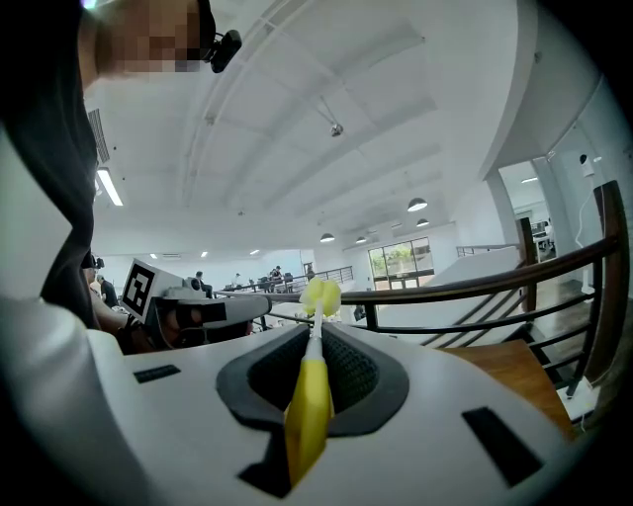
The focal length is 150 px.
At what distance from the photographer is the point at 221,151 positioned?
236.5cm

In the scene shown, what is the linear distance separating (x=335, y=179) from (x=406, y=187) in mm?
2618

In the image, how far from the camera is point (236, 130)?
2053 millimetres

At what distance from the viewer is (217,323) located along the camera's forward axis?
137 millimetres

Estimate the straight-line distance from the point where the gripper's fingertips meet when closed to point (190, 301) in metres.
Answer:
0.130

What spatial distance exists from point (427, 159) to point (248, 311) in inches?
201.94

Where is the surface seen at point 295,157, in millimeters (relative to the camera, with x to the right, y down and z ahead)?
(-434, -2157, 3103)

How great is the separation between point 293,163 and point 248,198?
6.006ft

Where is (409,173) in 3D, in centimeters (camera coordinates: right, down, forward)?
(293.5, -237.4, 380.0)

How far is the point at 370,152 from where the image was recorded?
10.303 feet

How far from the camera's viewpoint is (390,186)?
4.482 m

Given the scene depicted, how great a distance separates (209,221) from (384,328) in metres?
5.171

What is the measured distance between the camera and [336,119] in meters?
2.272

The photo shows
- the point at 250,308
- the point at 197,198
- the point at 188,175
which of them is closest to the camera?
the point at 250,308

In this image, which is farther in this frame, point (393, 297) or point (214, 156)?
point (214, 156)

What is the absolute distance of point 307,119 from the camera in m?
2.150

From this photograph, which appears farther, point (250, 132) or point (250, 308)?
point (250, 132)

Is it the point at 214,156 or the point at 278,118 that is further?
the point at 214,156

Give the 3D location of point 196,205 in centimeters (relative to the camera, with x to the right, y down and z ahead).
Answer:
(-353.7, -137.9, 369.6)

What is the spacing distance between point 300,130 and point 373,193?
11.254 feet

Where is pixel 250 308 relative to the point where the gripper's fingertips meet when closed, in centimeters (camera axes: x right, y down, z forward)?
(-6.5, 1.3, 5.0)

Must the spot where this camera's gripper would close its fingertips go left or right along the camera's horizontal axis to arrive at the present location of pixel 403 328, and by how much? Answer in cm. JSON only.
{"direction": "right", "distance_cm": 51.7}

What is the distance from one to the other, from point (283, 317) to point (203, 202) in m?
4.317

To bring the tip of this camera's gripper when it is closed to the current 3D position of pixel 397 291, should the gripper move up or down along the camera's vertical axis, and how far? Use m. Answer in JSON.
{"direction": "down", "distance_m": 0.169}

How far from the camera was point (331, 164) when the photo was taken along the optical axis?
3468 mm

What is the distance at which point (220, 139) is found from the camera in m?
2.101

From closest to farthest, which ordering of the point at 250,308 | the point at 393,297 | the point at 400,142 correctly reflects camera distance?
the point at 250,308 → the point at 393,297 → the point at 400,142
